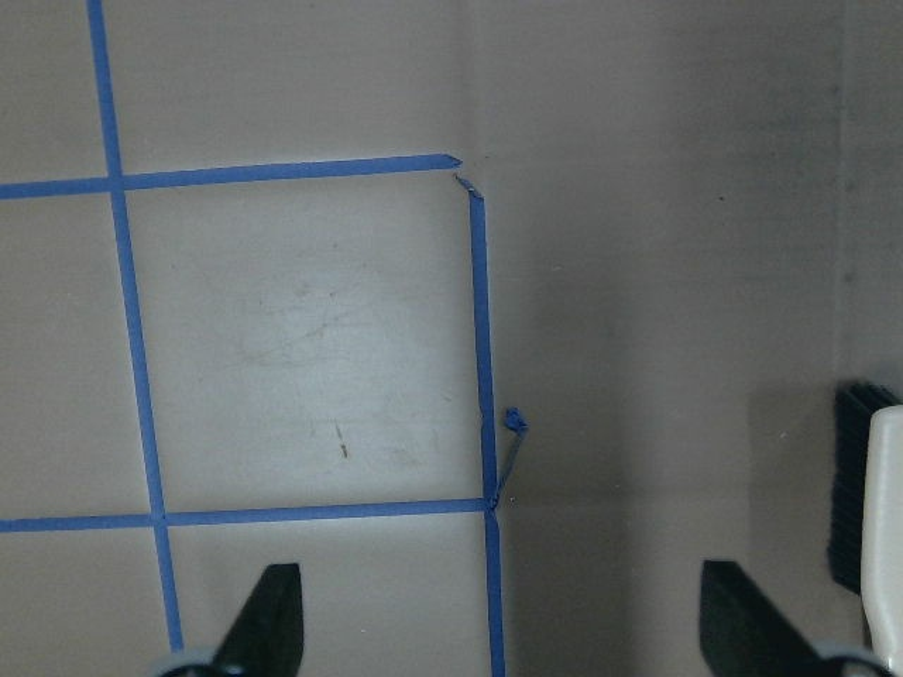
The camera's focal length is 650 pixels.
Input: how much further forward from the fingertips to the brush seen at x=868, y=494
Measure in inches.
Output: Looks like 9.4 inches.
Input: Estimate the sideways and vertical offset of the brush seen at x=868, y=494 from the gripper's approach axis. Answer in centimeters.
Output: It's 24.1 centimeters right and 6.4 centimeters down.
